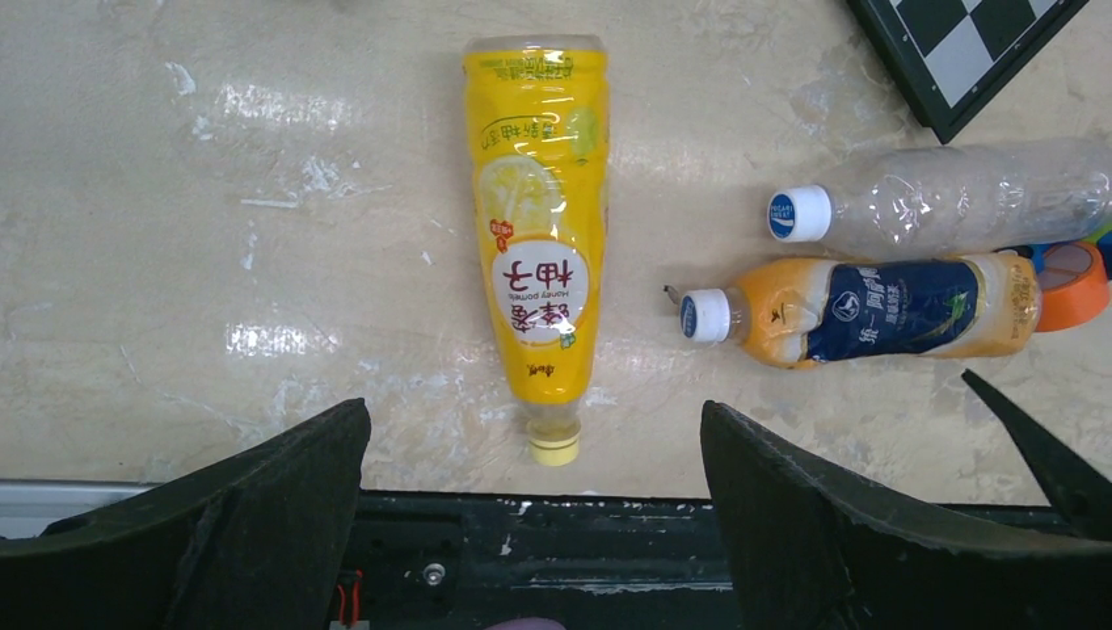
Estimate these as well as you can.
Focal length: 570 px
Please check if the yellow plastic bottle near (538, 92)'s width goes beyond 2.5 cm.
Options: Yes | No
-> Yes
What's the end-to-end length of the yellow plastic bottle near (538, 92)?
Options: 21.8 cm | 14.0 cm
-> 21.8 cm
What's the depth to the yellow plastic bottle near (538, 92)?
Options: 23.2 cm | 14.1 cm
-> 23.2 cm
